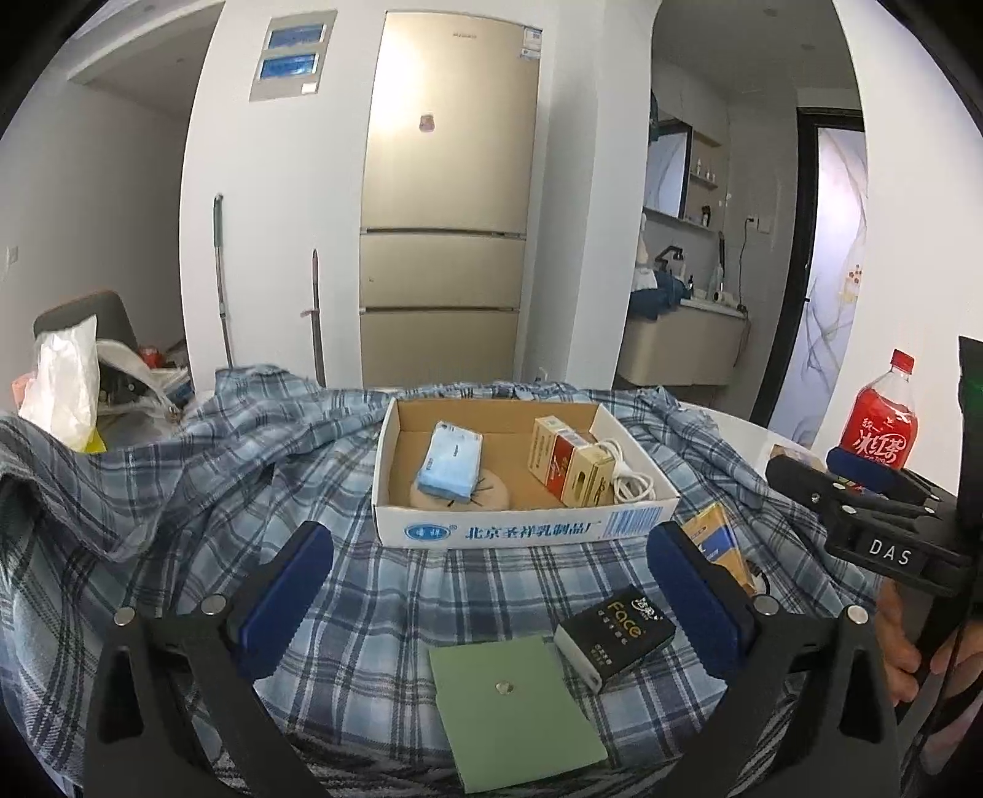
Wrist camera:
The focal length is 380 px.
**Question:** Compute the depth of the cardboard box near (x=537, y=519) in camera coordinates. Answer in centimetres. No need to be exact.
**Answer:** Its depth is about 26 centimetres.

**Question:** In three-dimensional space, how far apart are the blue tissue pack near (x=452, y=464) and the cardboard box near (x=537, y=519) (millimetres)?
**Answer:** It's about 79 millimetres.

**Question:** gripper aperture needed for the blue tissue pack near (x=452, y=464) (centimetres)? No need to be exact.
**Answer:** Approximately 4 centimetres.

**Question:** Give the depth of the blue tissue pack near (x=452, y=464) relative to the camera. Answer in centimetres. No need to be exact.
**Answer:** About 29 centimetres from the camera.

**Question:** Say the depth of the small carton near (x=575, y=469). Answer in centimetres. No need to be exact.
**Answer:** The camera is 31 centimetres from the small carton near (x=575, y=469).

